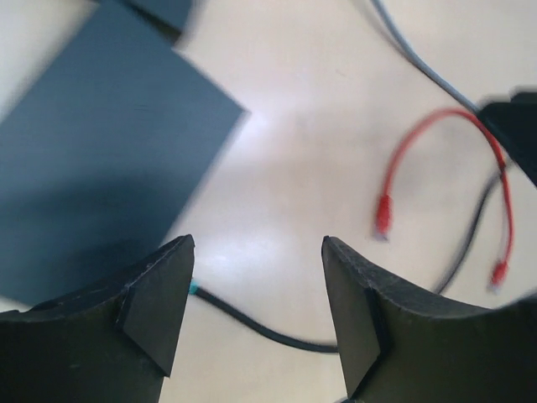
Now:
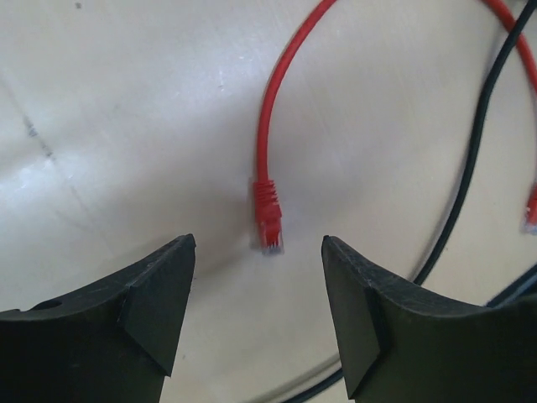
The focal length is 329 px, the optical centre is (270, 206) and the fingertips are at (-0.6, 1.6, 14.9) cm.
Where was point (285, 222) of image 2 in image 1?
[393, 225]
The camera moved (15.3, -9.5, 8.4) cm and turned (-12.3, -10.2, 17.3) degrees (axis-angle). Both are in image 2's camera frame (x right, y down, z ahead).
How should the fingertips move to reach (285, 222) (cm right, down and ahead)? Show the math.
In image 1: (393, 225)
Lens distortion: small
With the camera's turn undone = (393, 225) rotated by (12.3, 10.2, -17.3) degrees = (457, 102)
Shift in x = 457 - 285 = 172 px
Pixels from centre = 457 - 270 = 187 px
Depth = (focal length * move right - pixels from centre * move ahead) / shift = (329 * 15.3 - 187 * 8.4) / 172 = (5033.7 - 1570.8) / 172 = 3462.9 / 172 = 20.1 cm
Right of the camera = (x - centre x) * depth / focal length = (285 - 270) * 20.1 / 329 = 0.9 cm
Down from the camera = (y - centre y) * depth / focal length = (222 - 206) * 20.1 / 329 = 1.0 cm
From the fingertips = (right, down, depth) - fingertips = (0.9, 1.0, 20.1) - (-0.6, 1.6, 14.9) = (1.5, -0.6, 5.2) cm
Between the fingers? no
